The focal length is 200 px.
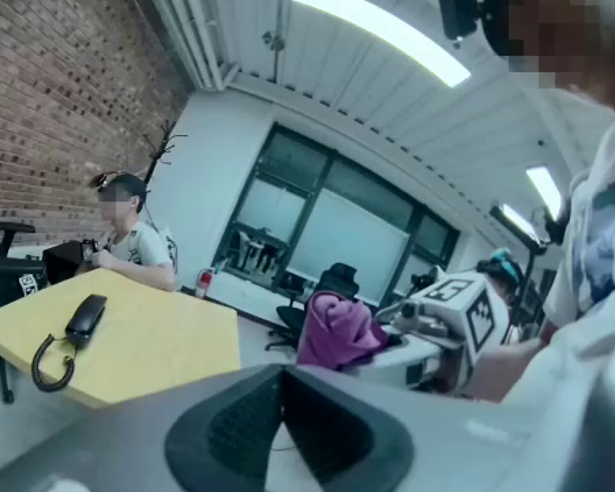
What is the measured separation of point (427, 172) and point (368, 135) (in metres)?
0.988

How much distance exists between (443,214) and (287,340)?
3091mm

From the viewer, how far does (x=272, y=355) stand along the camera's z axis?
1934 mm

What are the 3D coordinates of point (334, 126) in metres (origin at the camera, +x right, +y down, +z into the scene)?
(0.369, -1.509, 2.441)

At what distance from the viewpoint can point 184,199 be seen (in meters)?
2.287

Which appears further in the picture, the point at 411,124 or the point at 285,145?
the point at 285,145

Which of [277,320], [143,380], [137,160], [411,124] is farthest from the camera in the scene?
[277,320]

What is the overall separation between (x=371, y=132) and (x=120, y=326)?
3.033 m

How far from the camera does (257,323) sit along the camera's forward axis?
8.292ft

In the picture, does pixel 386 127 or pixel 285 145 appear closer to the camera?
pixel 386 127

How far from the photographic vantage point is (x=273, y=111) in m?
2.419

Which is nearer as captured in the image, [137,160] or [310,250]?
[137,160]

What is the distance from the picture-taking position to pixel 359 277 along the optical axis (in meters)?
3.061

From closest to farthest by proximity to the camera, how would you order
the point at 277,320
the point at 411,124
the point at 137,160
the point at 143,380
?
the point at 143,380 < the point at 137,160 < the point at 411,124 < the point at 277,320

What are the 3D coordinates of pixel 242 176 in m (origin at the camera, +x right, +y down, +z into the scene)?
(-0.795, -0.882, 2.425)

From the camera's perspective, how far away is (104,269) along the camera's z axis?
58.8 cm

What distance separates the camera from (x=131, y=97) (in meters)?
1.243

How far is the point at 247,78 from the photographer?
7.198 ft

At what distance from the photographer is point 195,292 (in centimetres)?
220.2

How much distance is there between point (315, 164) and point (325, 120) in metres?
0.615

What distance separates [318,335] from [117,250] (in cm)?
108.4

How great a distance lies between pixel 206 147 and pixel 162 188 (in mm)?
766

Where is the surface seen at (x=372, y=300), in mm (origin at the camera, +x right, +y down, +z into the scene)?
(1048, 846, 3149)
